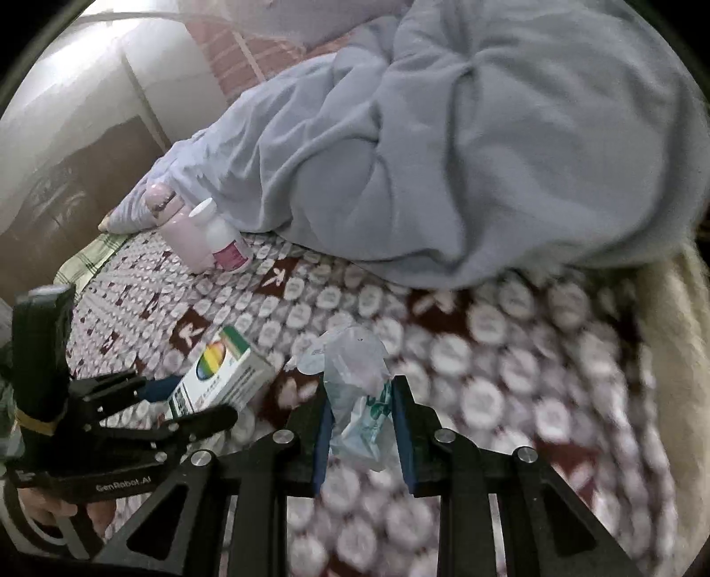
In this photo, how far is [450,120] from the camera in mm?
132

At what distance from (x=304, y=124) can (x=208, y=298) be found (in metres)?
0.258

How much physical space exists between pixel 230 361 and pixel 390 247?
13.3cm

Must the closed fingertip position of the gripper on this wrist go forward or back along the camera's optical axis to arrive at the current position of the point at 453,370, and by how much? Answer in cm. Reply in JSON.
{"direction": "forward", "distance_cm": 3.6}

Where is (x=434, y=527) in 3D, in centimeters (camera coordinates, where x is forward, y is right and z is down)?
(11.1, 4.2, 11.5)

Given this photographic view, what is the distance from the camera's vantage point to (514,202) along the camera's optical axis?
0.118m

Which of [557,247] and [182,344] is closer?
[557,247]

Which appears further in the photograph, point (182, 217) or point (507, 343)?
point (182, 217)

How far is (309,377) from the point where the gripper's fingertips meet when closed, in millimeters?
85

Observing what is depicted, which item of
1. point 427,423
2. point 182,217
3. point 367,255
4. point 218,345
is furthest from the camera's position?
point 182,217

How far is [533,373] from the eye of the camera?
0.470 feet

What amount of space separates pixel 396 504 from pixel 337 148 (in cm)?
24.0

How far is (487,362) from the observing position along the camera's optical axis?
15.9 centimetres

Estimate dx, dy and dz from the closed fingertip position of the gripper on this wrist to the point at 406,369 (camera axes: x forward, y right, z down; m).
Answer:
(0.049, 0.032, 0.000)

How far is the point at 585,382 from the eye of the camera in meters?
0.118

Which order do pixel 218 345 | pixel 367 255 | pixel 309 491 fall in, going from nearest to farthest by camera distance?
1. pixel 309 491
2. pixel 218 345
3. pixel 367 255

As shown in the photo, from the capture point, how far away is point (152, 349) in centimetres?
30.3

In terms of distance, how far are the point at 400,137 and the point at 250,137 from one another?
0.636 ft

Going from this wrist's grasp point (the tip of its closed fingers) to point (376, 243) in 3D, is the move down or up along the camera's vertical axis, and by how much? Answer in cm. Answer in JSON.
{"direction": "up", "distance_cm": 8.8}

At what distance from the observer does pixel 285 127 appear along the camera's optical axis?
198mm

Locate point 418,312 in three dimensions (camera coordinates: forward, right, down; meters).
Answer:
(0.197, 0.045, -0.002)

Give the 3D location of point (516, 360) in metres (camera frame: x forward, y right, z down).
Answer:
(0.152, 0.102, 0.029)

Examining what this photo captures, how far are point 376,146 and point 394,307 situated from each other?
0.122 meters

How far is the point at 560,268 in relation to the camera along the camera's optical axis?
0.161 meters

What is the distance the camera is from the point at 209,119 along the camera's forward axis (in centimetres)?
120.5

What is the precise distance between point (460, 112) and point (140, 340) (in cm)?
48.2

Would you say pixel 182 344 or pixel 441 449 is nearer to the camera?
pixel 441 449
